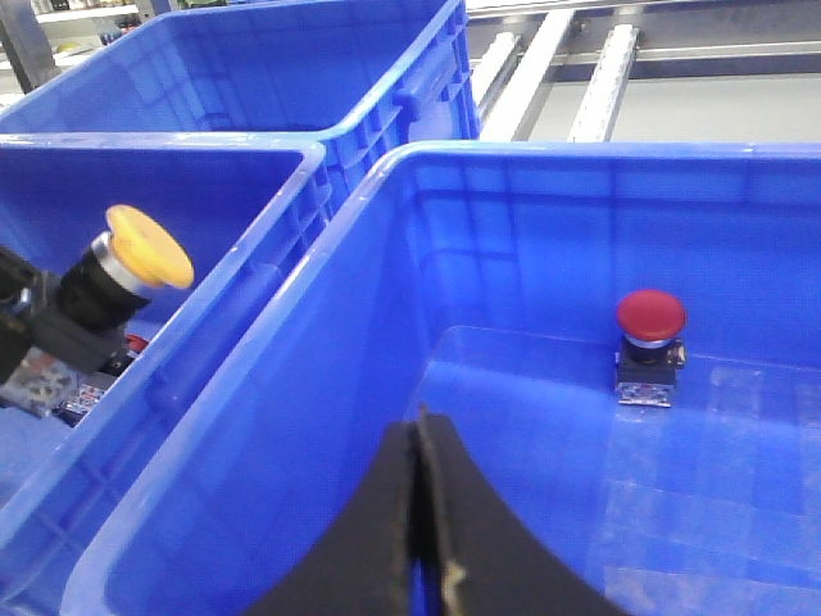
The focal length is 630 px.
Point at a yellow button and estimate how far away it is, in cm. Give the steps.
Location: (144, 247)
Opposite edges: (127, 269), (166, 231)
Apparent size = sqrt((166 - 127)**2 + (269 - 231)**2) = 54 px
Physical size ~ 2.1 cm
Depth = focal length * physical size / apparent size = 630 * 2.1 / 54 = 24.5 cm
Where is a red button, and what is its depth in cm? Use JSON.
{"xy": [651, 315], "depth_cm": 37.7}
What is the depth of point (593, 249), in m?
0.412
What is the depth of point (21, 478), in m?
0.480
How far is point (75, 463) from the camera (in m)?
0.274
